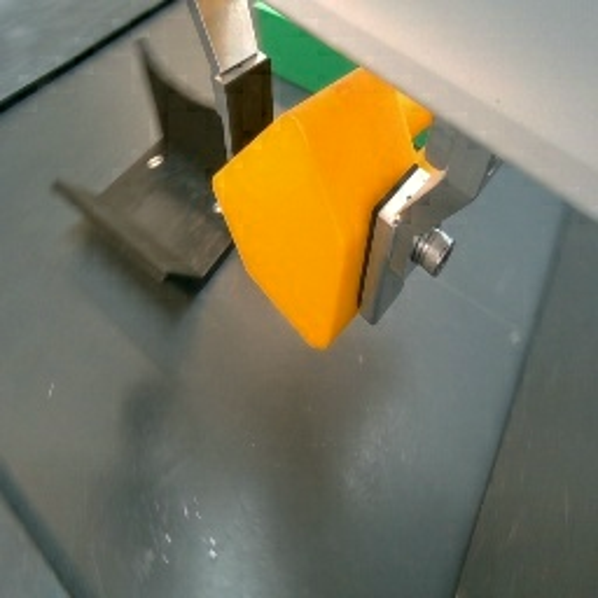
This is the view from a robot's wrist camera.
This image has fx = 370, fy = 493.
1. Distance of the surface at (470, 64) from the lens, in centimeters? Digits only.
6.1
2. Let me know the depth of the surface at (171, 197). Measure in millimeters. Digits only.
302
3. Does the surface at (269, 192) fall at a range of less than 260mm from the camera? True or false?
true
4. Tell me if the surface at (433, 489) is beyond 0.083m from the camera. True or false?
true
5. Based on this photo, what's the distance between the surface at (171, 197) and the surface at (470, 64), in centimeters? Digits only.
27.7
